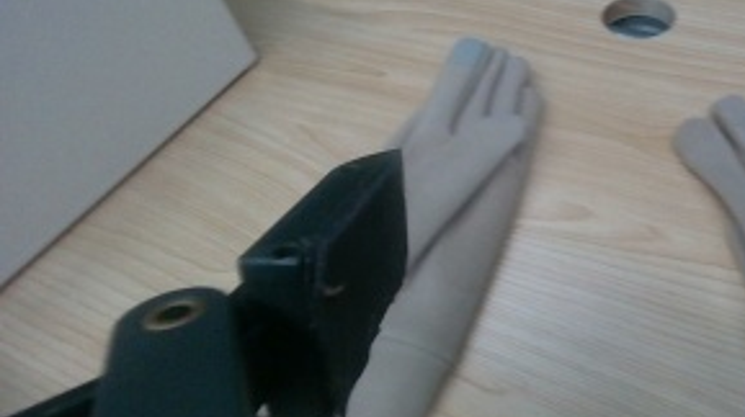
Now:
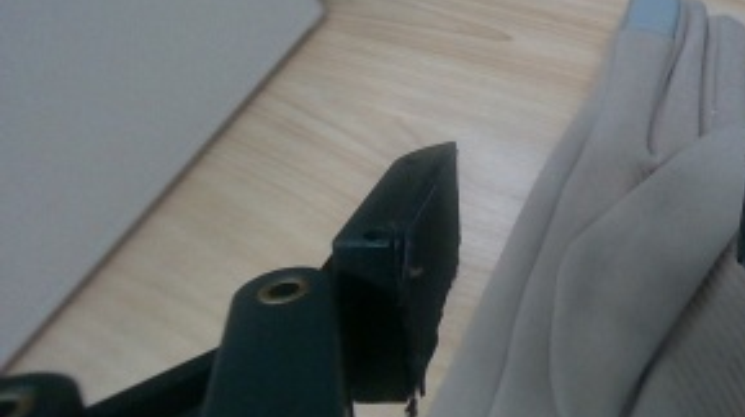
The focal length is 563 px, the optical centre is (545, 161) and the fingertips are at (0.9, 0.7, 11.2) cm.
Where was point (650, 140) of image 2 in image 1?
[453, 126]
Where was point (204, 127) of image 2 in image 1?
[163, 131]
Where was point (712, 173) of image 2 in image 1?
[481, 142]
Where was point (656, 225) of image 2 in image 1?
[442, 171]
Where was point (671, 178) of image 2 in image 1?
[456, 145]
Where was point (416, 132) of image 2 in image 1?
[313, 133]
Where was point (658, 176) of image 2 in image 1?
[449, 144]
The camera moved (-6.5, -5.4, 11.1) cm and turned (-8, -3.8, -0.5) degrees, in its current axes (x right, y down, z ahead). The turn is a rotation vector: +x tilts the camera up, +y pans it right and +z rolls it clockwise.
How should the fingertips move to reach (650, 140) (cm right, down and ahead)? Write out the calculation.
Match in image 1: (453, 126)
Lens distortion: small
Corrected for the turn = (453, 126) rotated by (8, 3.8, 0.5) degrees = (490, 46)
Disparity in x = 490 − 650 = -160 px
Pixels from centre = 490 − 545 = -55 px
Depth = (focal length × move right − pixels from centre × move ahead) / disparity = (563 × (-6.5) − (-55) × 11.1) / (-160) = (-3659.5 − (-610.5)) / (-160) = -3049 / (-160) = 19.1 cm
Right of the camera = (x − centre x) × depth / focal length = (650 − 545) × 19.1 / 563 = 3.6 cm
Down from the camera = (y − centre y) × depth / focal length = (140 − 161) × 19.1 / 563 = -0.7 cm
From the fingertips = (right, down, depth) − fingertips = (3.6, -0.7, 19.1) − (0.9, 0.7, 11.2) = (2.7, -1.4, 7.9) cm
If I closed now, would that point be between the fingertips? no
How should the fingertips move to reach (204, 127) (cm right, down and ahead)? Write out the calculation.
Match in image 1: (163, 131)
Lens distortion: small
Corrected for the turn = (163, 131) rotated by (8, 3.8, 0.5) degrees = (210, 51)
Disparity in y = 51 − 127 = -76 px
Pixels from centre = 51 − 161 = -110 px
Depth = (focal length × move down − pixels from centre × move ahead) / disparity = (563 × (-5.4) − (-110) × 11.1) / (-76) = (-3040.2 − (-1221)) / (-76) = -1819.2 / (-76) = 23.9 cm
Right of the camera = (x − centre x) × depth / focal length = (204 − 545) × 23.9 / 563 = -14.5 cm
Down from the camera = (y − centre y) × depth / focal length = (127 − 161) × 23.9 / 563 = -1.4 cm
From the fingertips = (right, down, depth) − fingertips = (-14.5, -1.4, 23.9) − (0.9, 0.7, 11.2) = (-15.4, -2.1, 12.7) cm
If I closed now, would that point be between the fingertips? no
